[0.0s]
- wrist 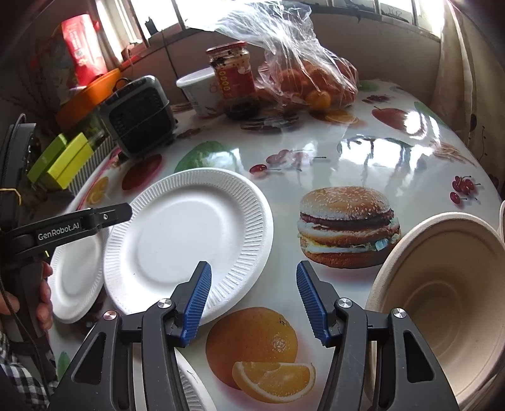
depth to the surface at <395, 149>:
191 millimeters
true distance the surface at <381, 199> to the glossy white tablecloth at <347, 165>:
56 millimeters
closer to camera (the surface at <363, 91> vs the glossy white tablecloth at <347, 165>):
the glossy white tablecloth at <347, 165>
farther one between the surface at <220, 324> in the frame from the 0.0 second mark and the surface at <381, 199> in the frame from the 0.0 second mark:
the surface at <381, 199> in the frame from the 0.0 second mark
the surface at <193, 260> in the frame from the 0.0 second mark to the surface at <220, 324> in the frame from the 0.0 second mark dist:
61 millimeters
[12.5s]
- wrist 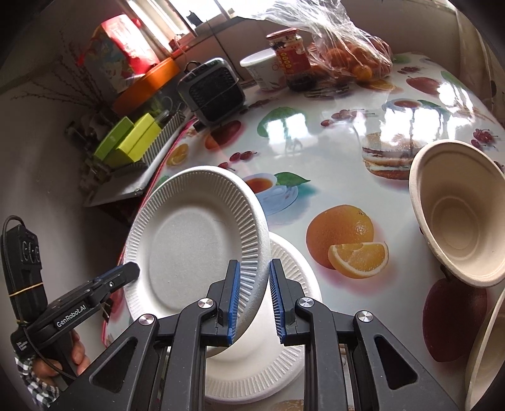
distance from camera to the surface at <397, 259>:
128 millimeters
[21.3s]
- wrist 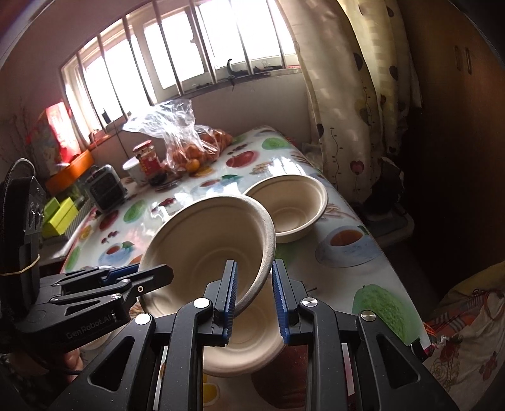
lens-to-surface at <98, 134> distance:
654 millimeters
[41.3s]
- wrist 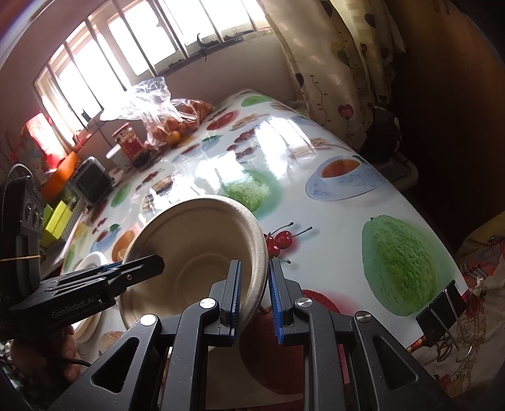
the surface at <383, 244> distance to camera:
134 millimeters
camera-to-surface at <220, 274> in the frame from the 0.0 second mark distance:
146 millimeters
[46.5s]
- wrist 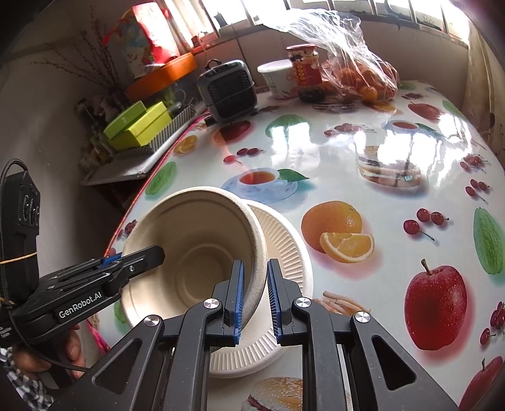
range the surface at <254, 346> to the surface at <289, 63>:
524 millimeters
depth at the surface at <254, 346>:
120 millimeters
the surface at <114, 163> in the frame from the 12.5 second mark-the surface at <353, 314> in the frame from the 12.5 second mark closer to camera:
the surface at <353, 314> in the frame from the 12.5 second mark
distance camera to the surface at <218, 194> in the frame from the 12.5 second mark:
161 millimeters
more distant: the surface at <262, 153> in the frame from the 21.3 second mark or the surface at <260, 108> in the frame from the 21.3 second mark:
the surface at <260, 108> in the frame from the 21.3 second mark
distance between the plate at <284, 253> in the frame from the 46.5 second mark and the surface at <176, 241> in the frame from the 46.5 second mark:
103 millimeters
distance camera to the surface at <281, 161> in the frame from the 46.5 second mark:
271 millimeters
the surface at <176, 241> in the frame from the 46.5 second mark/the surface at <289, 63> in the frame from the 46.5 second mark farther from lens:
the surface at <289, 63> in the frame from the 46.5 second mark
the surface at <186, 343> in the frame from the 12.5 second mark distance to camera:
54 millimeters
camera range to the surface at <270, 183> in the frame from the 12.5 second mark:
233 millimeters
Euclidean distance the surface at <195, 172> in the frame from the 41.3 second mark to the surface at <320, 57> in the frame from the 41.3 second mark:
416 millimeters
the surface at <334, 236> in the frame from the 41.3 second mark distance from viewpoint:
158 millimeters
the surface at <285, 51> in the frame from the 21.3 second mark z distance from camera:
565 millimeters
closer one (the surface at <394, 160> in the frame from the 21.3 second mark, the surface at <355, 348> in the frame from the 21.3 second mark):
the surface at <355, 348> in the frame from the 21.3 second mark
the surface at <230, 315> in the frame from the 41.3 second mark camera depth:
74 millimeters
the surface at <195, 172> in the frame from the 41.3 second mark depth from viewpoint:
329 millimeters
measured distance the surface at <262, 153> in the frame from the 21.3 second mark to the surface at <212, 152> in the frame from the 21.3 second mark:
148 millimeters
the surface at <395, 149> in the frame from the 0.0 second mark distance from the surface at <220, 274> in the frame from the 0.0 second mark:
251 millimeters
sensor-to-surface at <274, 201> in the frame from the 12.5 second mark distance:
217 millimeters
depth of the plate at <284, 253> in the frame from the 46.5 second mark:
170 millimeters
